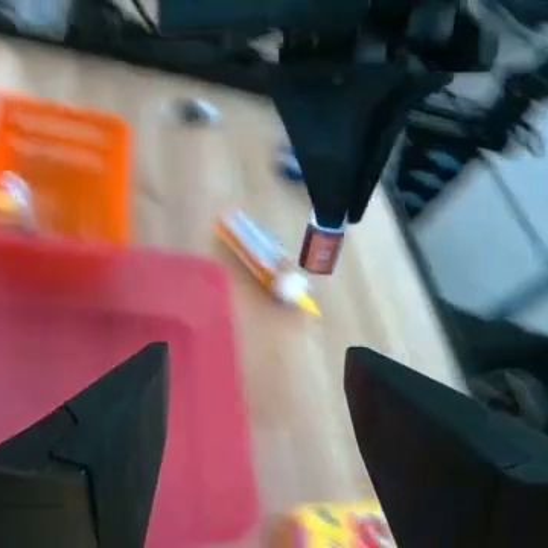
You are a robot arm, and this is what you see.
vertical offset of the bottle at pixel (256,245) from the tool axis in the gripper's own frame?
6.4 cm down
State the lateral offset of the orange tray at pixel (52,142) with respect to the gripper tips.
15.4 cm left
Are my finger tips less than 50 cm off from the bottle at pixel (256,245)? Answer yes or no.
yes
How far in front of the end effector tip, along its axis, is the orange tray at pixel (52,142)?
~35.1 cm
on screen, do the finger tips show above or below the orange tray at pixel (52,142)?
below
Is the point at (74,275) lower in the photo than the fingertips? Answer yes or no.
no
